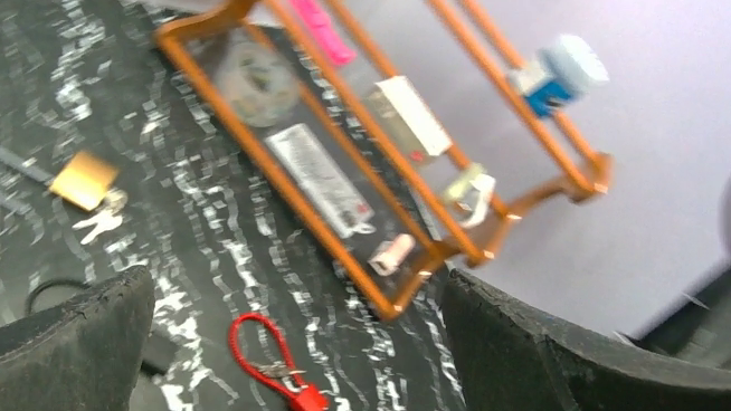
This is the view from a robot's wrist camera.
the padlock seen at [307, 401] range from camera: 523 mm.
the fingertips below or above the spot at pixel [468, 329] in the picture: Above.
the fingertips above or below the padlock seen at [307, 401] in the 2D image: Above.
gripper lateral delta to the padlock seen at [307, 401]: Right: 6 mm.
